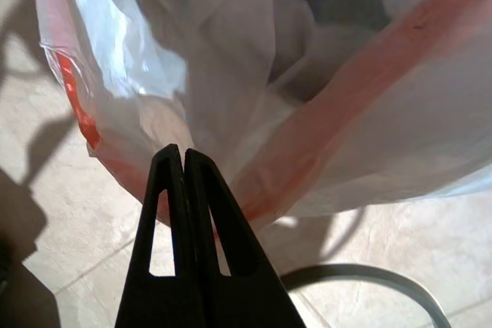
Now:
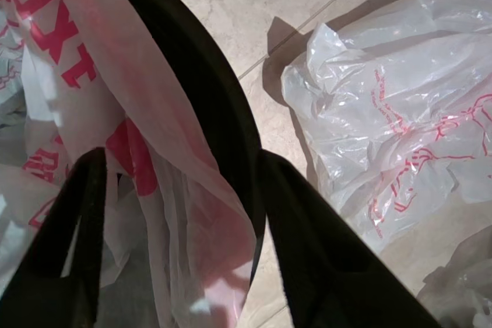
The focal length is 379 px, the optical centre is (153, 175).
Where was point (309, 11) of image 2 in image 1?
out of view
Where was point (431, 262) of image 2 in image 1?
out of view
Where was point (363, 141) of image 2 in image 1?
out of view
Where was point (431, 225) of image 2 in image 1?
out of view
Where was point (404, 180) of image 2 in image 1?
out of view
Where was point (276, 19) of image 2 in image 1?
out of view
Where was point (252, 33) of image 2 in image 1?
out of view
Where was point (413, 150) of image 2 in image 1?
out of view
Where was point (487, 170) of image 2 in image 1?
out of view
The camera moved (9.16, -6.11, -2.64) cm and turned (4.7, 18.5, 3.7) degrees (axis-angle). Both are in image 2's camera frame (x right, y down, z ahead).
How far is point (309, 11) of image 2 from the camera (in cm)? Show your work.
Same point in image 1: out of view, so can't triangulate
Depth: about 42.7 cm
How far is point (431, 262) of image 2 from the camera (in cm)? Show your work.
Same point in image 1: out of view, so can't triangulate
Depth: about 55.0 cm
